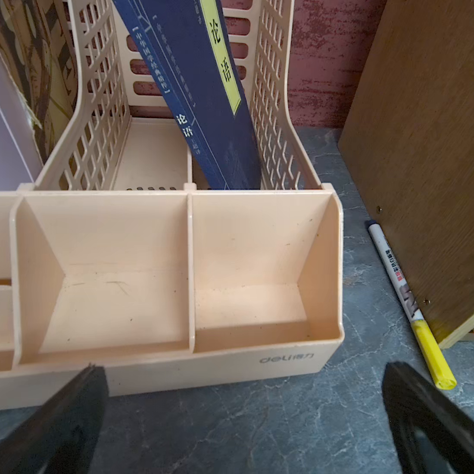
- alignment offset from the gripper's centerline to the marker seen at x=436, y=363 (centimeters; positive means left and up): (-13, -8)
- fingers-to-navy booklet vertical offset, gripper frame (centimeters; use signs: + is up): 11
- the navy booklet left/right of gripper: left
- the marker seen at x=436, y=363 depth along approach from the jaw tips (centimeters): 7
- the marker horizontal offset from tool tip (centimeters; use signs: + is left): -13
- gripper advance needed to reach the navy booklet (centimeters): 14
